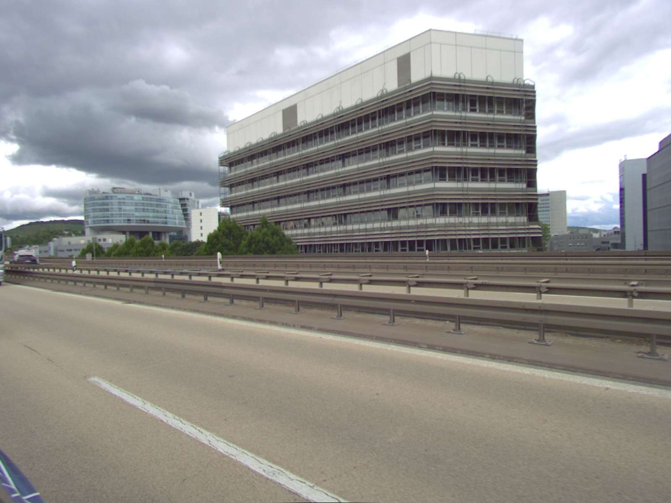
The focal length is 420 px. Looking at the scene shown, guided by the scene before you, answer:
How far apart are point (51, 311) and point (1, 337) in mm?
4311

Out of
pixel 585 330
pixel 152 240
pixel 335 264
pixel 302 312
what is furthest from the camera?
pixel 152 240

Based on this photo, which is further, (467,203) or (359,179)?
(359,179)

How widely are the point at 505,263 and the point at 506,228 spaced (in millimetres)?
33843

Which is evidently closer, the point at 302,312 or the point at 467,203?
the point at 302,312

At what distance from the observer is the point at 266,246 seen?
4643 cm

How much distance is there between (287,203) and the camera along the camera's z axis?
72.6 m

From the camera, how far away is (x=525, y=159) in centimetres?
5281

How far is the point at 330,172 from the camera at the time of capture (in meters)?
64.1

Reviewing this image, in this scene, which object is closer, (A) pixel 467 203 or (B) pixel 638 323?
(B) pixel 638 323

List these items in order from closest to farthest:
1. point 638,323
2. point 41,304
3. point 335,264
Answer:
1. point 638,323
2. point 41,304
3. point 335,264

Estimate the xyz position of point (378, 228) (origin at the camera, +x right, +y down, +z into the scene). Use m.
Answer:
(5.73, -3.05, 56.64)

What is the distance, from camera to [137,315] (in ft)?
35.3

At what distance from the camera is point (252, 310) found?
1053 centimetres

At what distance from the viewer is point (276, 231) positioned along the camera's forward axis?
47.6m

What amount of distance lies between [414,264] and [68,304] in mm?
16762

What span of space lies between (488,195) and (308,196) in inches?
1114

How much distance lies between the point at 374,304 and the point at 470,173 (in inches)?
1910

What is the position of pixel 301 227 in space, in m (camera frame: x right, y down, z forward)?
(-5.54, -3.75, 67.79)

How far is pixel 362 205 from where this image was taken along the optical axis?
195 ft

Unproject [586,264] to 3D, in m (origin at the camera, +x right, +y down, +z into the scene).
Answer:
(10.83, 0.54, 18.25)

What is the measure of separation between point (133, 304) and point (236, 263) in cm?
2204

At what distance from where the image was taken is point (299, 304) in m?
10.6
